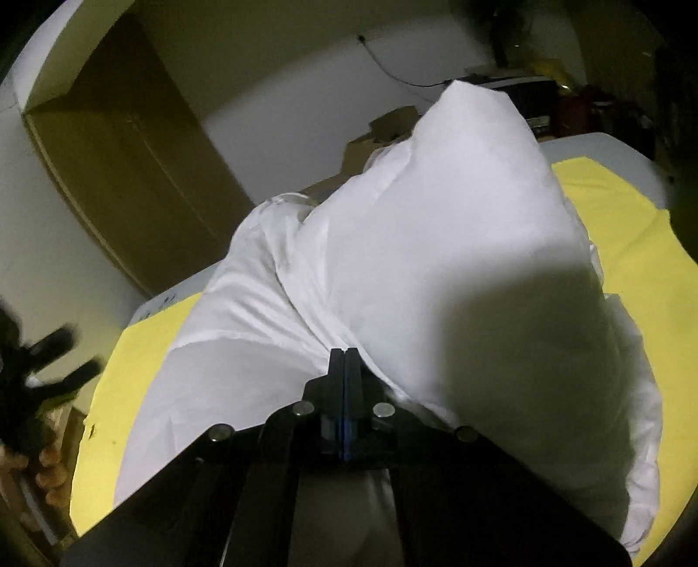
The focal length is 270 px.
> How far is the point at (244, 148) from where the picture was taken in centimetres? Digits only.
152.5
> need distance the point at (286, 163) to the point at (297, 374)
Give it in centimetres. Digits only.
177.0
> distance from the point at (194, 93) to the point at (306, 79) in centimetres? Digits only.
74.9
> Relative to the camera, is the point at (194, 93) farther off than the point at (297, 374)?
Yep.
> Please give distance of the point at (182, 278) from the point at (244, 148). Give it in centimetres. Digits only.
102.3
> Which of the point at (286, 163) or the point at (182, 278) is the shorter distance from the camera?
point at (182, 278)
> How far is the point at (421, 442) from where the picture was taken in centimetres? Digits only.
6.4
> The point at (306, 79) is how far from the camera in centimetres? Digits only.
121.3
